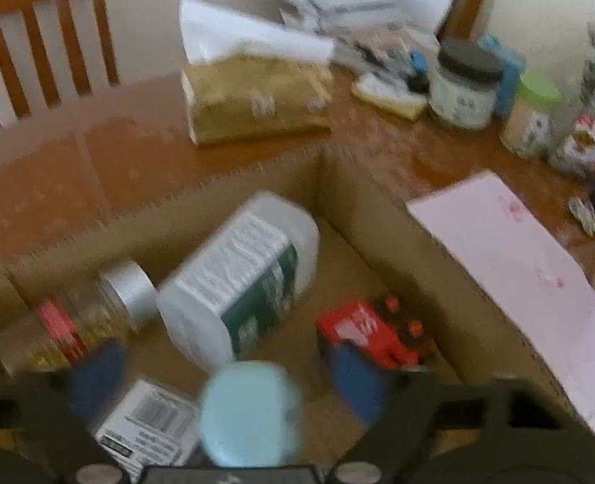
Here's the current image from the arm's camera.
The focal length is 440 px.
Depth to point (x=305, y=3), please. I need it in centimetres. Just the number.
95.7
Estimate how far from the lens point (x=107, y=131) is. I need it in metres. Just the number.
0.396
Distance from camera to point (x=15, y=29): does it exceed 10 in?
Yep
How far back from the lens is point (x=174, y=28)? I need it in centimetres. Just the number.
105.1
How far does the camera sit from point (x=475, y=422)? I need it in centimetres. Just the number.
8.7
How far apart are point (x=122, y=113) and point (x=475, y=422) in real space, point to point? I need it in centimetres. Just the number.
43.5
